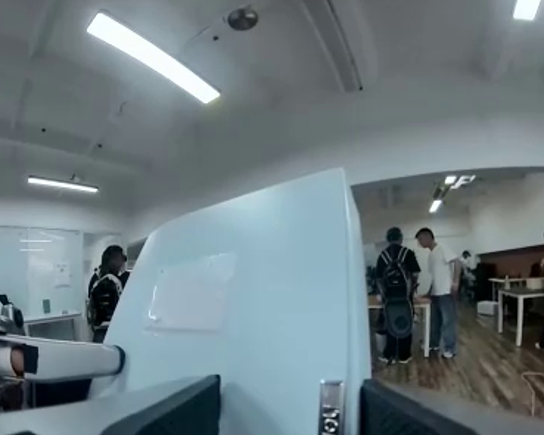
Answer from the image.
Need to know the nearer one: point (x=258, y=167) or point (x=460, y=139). Point (x=460, y=139).
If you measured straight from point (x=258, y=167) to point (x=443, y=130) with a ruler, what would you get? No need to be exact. 2.4 meters.
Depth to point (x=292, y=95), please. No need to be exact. 3.1 meters.
